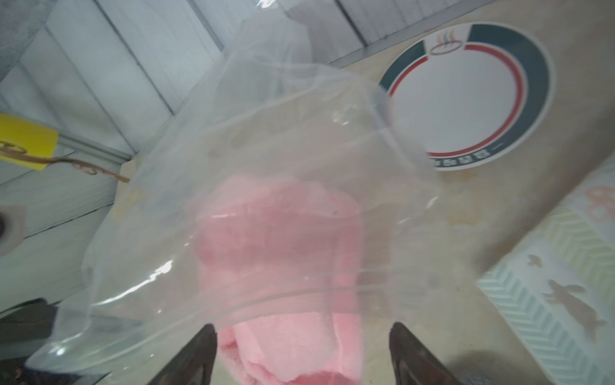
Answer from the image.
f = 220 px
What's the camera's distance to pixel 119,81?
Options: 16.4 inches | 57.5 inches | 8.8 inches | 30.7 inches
16.4 inches
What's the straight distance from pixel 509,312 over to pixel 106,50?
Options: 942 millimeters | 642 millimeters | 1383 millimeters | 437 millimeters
642 millimeters
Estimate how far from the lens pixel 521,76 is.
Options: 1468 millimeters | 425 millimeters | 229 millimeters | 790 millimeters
229 millimeters
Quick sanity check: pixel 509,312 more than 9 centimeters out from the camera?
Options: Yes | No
Yes
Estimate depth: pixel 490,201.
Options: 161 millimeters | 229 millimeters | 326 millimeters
229 millimeters
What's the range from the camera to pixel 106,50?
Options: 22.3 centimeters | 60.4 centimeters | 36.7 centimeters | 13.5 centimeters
36.7 centimeters
